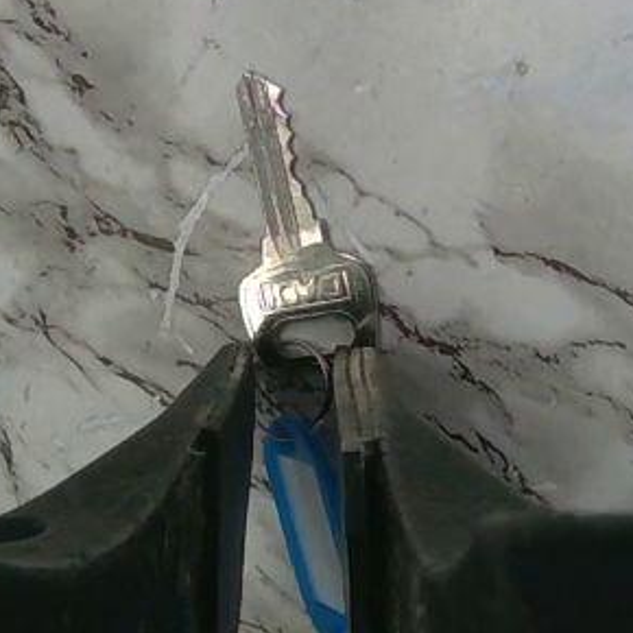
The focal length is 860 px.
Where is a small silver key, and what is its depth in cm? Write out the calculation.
Position in the image: (308, 300)
Edges: (271, 84), (318, 351)
Apparent size = √((318 − 271)² + (351 − 84)²) = 271 px
Physical size ≈ 4.6 cm
Distance = focal length × physical size / apparent size = 860 × 4.6 / 271 = 14.6 cm
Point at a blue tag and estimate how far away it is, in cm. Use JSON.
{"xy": [302, 470], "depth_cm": 15.1}
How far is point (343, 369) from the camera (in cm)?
12.8
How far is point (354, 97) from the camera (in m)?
0.144
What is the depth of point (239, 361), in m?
0.134
